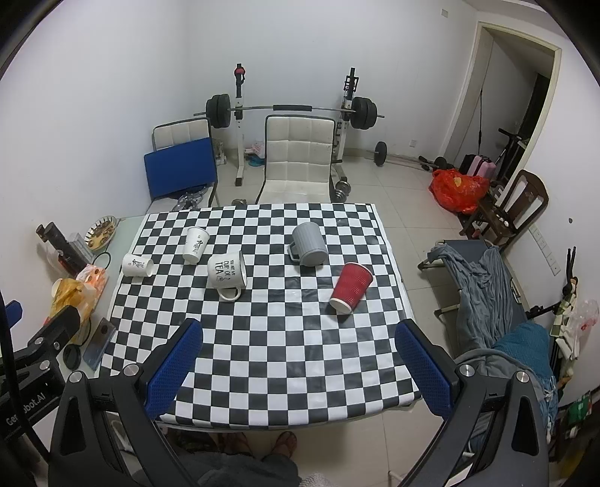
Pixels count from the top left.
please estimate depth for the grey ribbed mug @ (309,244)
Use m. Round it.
0.6
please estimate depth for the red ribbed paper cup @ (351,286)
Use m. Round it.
0.6
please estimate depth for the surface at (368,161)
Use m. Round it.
2.5
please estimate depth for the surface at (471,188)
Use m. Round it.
1.8
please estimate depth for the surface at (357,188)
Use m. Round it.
2.2
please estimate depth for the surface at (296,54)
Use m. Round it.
1.6
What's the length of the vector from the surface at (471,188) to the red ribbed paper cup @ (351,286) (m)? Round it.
2.1
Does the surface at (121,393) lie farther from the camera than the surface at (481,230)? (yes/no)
No.
